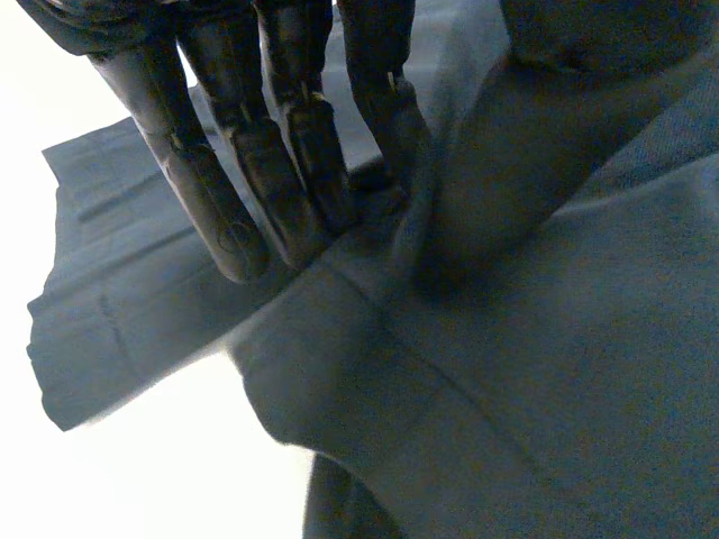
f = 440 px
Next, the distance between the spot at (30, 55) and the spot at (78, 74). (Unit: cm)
5.2
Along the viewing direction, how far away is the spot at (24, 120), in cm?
52.5
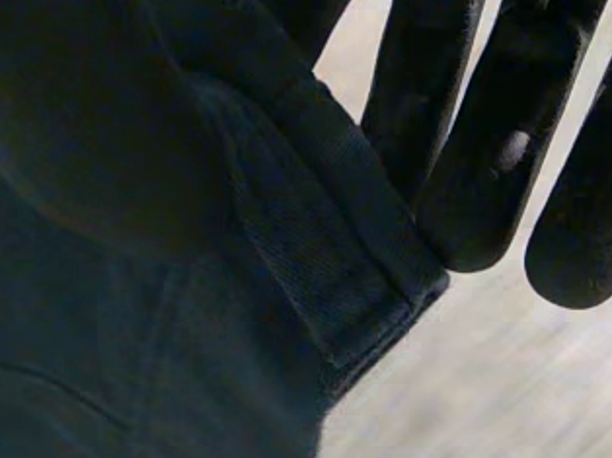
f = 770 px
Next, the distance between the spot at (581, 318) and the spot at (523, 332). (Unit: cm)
4.5
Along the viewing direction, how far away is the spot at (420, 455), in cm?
55.5
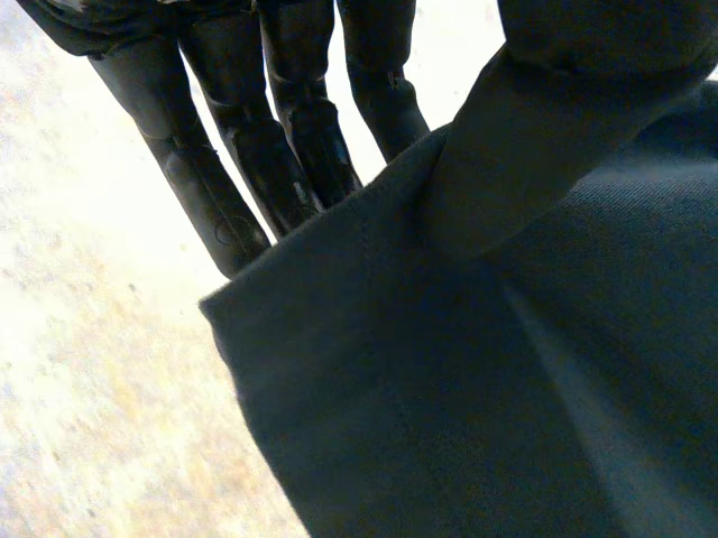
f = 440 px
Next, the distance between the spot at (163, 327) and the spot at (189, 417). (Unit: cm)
14.2
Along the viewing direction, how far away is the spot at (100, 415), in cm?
63.8
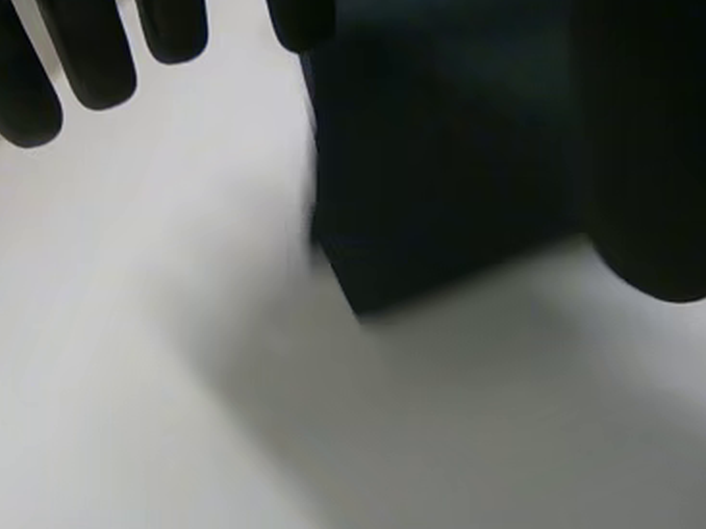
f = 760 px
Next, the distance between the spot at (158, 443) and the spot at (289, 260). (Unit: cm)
9.5
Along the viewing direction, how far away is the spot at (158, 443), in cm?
31.1
